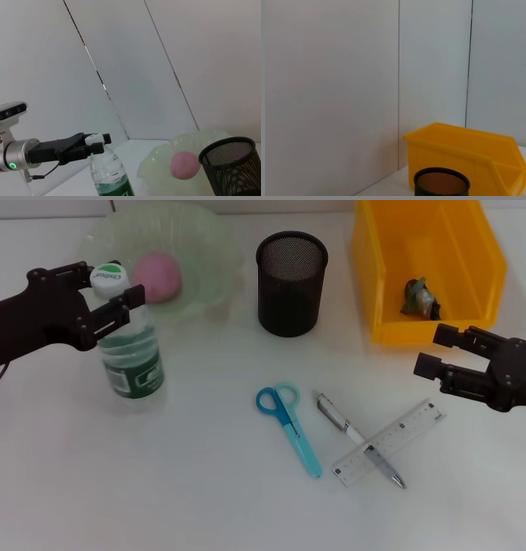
Operator: The point at (382, 69) or the yellow bin at (461, 155): which one is nearer the camera?
Robot: The nearer one is the yellow bin at (461, 155).
Operator: At what distance from the camera does the pen holder at (441, 184) appear?
Robot: Around 41.1 centimeters.
Operator: How far does the yellow bin at (461, 155) sit from the pen holder at (441, 184)?
Robot: It's about 6.8 centimeters.
